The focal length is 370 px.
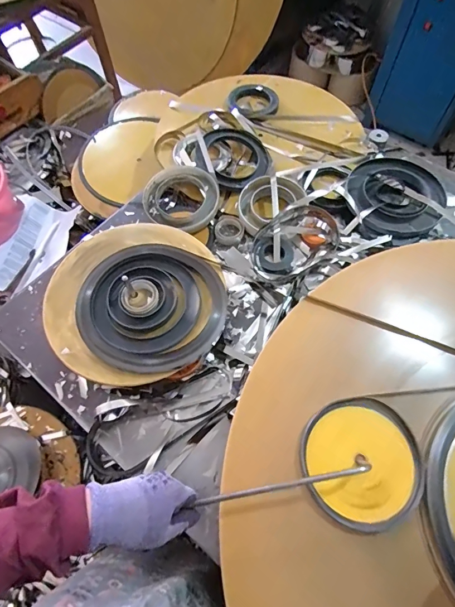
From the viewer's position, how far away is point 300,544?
46.2 cm

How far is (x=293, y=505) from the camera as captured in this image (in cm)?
47.4

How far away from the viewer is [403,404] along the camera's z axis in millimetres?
519

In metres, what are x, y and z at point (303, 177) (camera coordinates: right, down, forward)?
(0.157, -0.263, 0.772)

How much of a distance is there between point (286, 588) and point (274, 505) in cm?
9.0

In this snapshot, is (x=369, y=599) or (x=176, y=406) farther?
(x=176, y=406)

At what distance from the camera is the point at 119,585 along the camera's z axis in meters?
0.523

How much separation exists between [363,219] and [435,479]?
0.444 meters

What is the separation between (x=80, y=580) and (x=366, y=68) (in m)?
2.191

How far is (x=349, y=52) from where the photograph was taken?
5.928 feet

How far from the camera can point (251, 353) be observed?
61.2 centimetres

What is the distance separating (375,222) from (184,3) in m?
1.648

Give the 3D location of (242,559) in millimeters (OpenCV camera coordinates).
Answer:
(18, 312, 452)

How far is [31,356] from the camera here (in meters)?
0.614

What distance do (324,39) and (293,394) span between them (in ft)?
6.508

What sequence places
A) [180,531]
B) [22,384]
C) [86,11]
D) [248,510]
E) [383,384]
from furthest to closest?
1. [86,11]
2. [22,384]
3. [383,384]
4. [248,510]
5. [180,531]

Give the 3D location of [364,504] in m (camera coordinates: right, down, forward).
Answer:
(0.171, 0.251, 0.462)

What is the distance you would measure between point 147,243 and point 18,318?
0.259 metres

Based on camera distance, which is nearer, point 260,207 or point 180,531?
point 180,531

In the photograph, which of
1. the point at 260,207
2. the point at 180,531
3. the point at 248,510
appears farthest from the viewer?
the point at 260,207

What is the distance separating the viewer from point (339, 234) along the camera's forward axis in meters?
0.698

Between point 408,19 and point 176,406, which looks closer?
point 176,406

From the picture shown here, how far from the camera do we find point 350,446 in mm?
494
